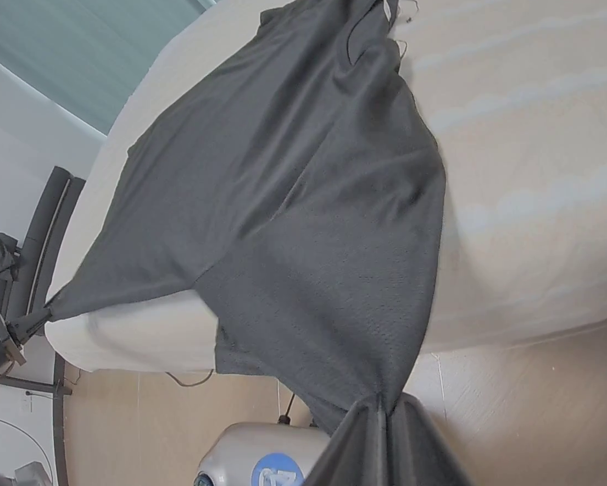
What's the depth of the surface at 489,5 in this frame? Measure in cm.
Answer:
about 18.3 cm
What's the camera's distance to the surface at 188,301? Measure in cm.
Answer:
about 27.2 cm
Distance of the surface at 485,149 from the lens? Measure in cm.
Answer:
about 14.2 cm
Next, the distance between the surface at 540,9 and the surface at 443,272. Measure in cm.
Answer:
about 25.4 cm
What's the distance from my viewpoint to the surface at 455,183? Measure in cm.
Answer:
about 14.8 cm
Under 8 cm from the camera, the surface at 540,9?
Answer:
nope
